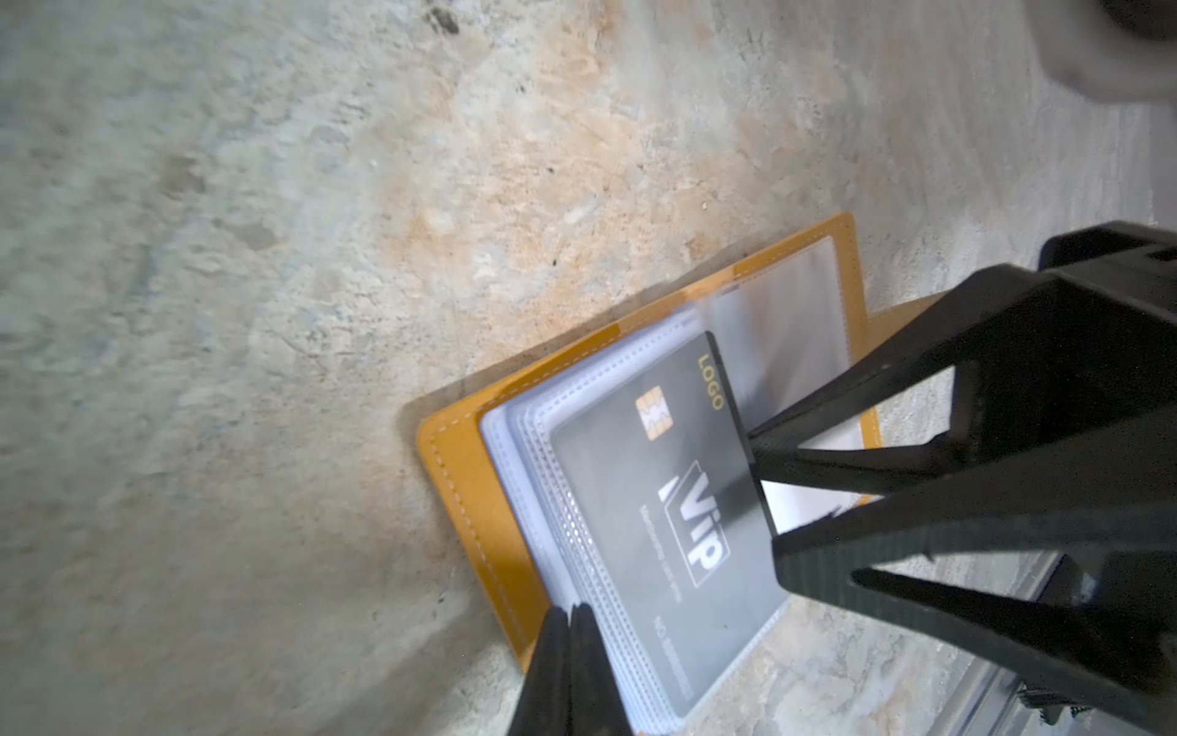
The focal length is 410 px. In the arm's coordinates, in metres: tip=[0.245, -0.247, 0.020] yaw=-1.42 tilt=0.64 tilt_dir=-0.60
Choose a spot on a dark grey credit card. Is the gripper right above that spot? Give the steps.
Dark grey credit card: at (650, 522)
Going straight down, the gripper lands at: (536, 599)
Error right in the picture ≈ 0.024 m
Error up in the picture ≈ 0.021 m
Picture right, in the arm's axes = (cos(yaw), sin(yaw)) = (cos(-1.42), sin(-1.42)) = (0.150, -0.989)
Picture up, in the arm's axes = (-sin(yaw), cos(yaw)) = (0.989, 0.150)
Move = error right * picture right + error up * picture up = 0.024 * (0.150, -0.989) + 0.021 * (0.989, 0.150) = (0.024, -0.021) m
Goal = tip + move = (0.245, -0.247) + (0.024, -0.021) = (0.269, -0.268) m
Distance to move = sqrt(0.024^2 + (-0.021)^2) = 0.032 m
Lined up (within 0.02 m)? 0.032 >= 0.02, so no
